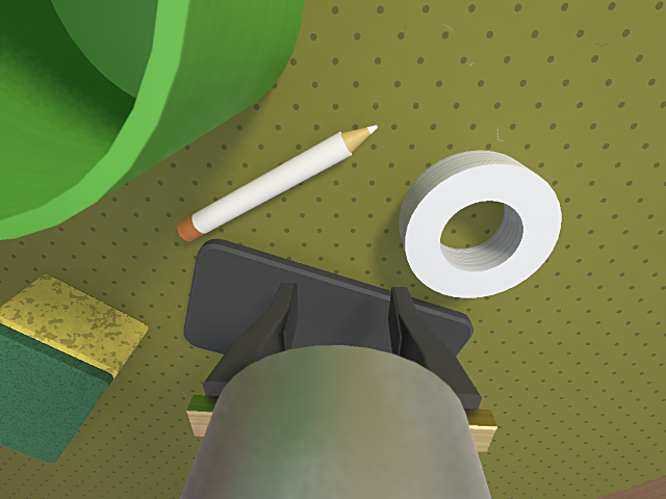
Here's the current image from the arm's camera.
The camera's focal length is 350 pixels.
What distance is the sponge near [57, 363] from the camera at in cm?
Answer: Around 15.1 cm.
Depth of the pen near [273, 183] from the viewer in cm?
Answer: Around 13.9 cm.
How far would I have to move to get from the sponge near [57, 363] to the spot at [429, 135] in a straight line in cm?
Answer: Around 18.4 cm.
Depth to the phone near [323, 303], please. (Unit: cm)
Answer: Around 17.1 cm.
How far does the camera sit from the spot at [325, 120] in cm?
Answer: Around 13.6 cm.
